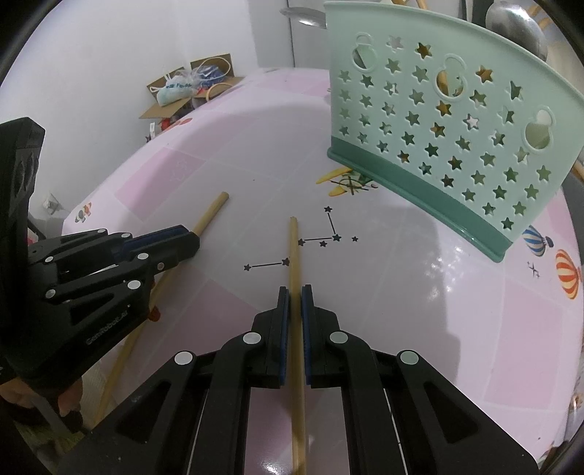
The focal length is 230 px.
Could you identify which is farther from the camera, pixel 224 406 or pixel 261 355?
pixel 261 355

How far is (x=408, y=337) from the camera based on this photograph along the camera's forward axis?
0.107 m

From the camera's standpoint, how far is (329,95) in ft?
0.942

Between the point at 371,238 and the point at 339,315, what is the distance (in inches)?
2.23

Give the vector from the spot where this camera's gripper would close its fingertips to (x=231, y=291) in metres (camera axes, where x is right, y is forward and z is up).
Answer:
(-0.042, 0.002, 0.005)

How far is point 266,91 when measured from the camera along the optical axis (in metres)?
0.318

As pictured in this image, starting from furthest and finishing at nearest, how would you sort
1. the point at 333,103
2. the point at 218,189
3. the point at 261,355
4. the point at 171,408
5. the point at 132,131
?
1. the point at 132,131
2. the point at 218,189
3. the point at 333,103
4. the point at 261,355
5. the point at 171,408

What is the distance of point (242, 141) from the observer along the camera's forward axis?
0.735ft

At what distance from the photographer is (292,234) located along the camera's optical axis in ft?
0.487

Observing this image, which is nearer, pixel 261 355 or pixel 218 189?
pixel 261 355

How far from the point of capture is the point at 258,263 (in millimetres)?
141

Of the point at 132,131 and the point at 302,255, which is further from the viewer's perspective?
the point at 132,131

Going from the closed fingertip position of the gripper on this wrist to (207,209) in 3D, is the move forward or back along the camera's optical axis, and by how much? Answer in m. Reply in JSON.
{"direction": "forward", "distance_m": 0.038}

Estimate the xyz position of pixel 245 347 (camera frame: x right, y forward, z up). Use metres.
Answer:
(-0.018, 0.070, -0.037)

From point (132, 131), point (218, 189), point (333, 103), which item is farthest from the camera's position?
point (132, 131)

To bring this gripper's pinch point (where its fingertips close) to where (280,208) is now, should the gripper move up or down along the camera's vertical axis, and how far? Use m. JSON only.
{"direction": "up", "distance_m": 0.059}

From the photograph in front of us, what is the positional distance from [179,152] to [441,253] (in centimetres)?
28.5

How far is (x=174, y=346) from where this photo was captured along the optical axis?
0.112 m

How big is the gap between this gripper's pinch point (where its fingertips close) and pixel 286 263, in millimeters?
25

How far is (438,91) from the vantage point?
0.289 ft

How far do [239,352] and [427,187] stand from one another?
155 millimetres

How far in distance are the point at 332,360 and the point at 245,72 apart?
1177mm

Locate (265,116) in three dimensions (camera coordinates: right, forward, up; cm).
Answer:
(-4.2, 25.6, 15.8)

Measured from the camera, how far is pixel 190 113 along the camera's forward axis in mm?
304

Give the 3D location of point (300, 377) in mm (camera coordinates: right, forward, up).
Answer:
(1, 102, -72)

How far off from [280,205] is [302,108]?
178 millimetres

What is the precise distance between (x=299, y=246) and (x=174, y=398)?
0.115 m
